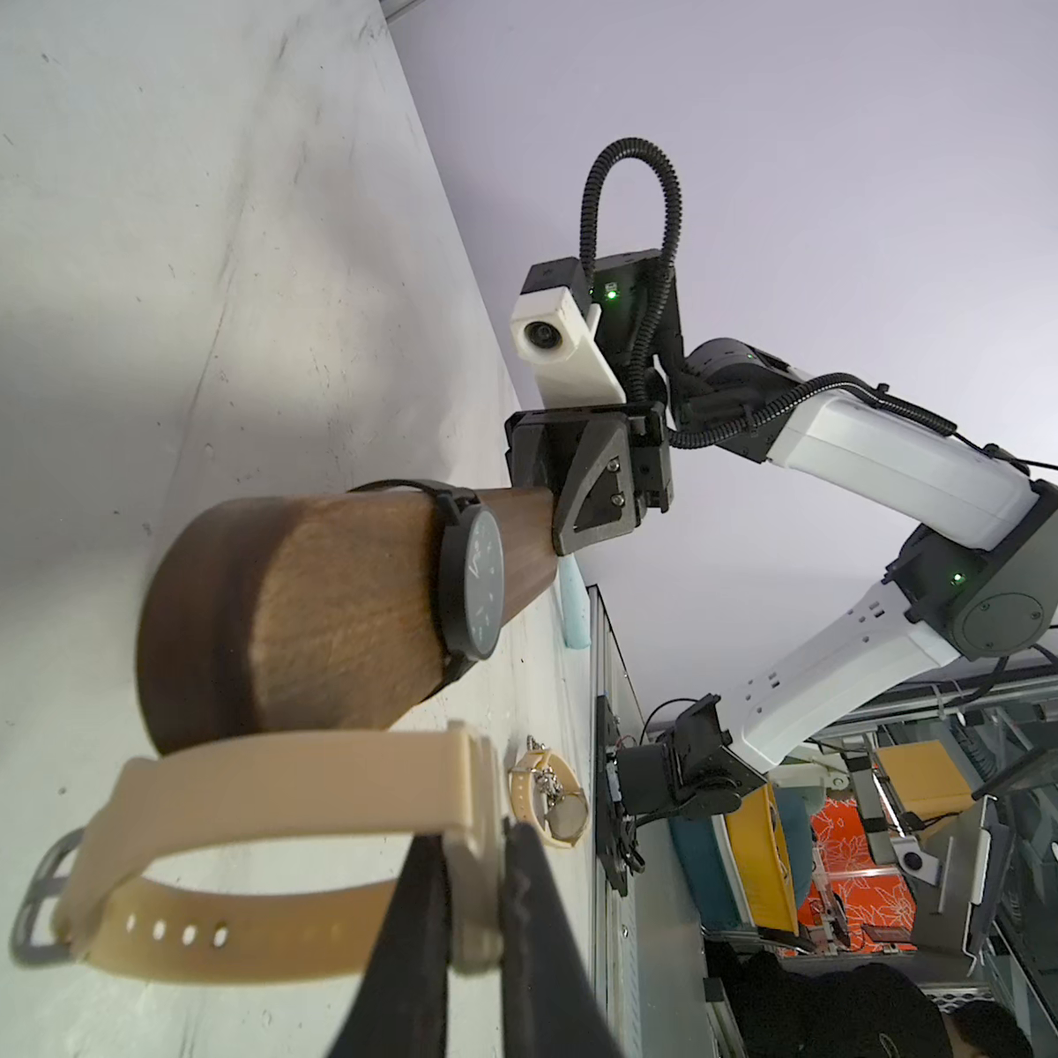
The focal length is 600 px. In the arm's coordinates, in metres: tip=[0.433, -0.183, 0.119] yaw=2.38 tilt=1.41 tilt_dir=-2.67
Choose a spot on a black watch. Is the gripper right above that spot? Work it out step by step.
Black watch: at (477, 586)
Spot straight below the gripper: (54, 921)
Offset right in the image ≈ 0.029 m
Offset up in the image ≈ 0.075 m
Image right, in the arm's axes = (cos(yaw), sin(yaw)) = (cos(2.38), sin(2.38)) = (-0.724, 0.690)
Image up, in the arm's axes = (-sin(yaw), cos(yaw)) = (-0.690, -0.724)
Move = offset right × image right + offset up × image up = 0.029 × (-0.724, 0.690) + 0.075 × (-0.690, -0.724) = (-0.073, -0.034) m
New position = tip + move = (0.433, -0.183) + (-0.073, -0.034) = (0.360, -0.217) m
Length of the move = √((-0.073)² + (-0.034)²) = 0.081 m
Lined up (within 0.02 m)? 0.081 ≥ 0.02, so no
